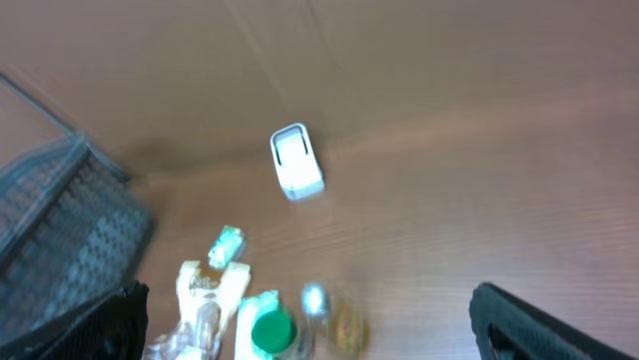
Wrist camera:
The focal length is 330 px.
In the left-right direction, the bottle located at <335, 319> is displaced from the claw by 2.2 cm right.
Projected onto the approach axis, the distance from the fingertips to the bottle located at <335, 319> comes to 21.8 cm.
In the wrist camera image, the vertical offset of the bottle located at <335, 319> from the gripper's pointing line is 25.2 cm down.
